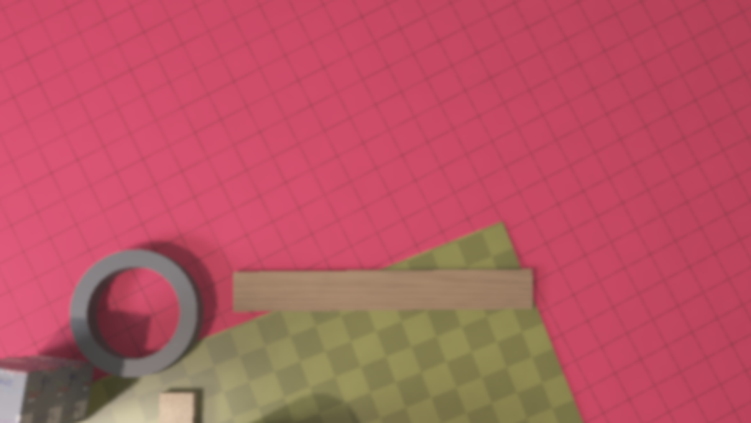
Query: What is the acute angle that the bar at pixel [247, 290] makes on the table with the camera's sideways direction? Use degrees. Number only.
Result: 0
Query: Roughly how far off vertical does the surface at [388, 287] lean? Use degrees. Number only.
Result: 90
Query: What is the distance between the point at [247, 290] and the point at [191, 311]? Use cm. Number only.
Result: 4.9
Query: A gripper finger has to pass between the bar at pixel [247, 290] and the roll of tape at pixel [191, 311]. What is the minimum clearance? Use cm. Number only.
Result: 2.6
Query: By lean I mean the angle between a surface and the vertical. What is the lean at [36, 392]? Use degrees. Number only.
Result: 0
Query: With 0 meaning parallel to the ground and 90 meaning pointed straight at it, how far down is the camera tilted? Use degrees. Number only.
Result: 83
